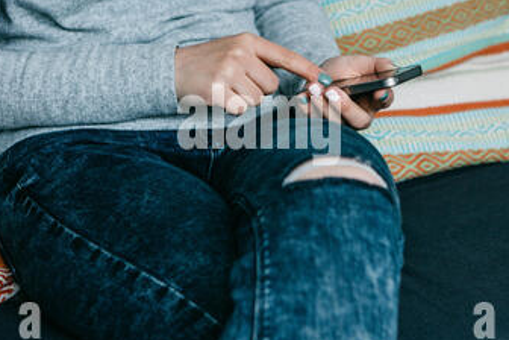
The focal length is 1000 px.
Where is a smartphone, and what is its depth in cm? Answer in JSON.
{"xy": [377, 81], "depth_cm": 118.0}
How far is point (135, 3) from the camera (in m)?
1.256
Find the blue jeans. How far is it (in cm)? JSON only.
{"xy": [200, 243], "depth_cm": 103.6}
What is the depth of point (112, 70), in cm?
115.2
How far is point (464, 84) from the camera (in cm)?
157.5
